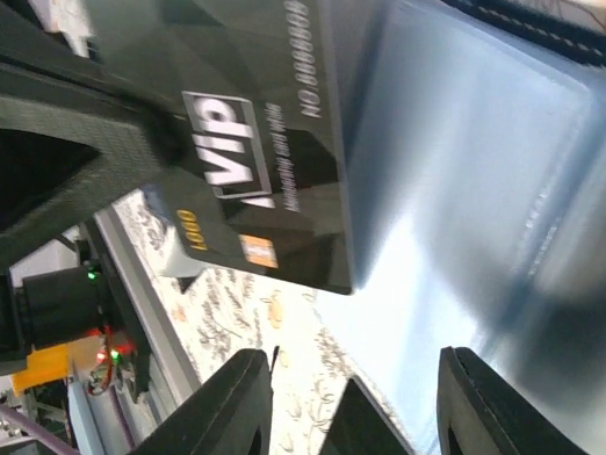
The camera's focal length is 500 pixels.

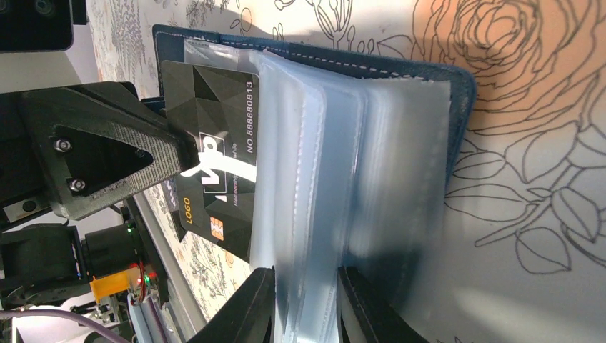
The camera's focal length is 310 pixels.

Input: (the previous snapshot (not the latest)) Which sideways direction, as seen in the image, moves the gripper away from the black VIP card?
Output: right
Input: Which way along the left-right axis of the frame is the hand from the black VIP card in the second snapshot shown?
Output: right
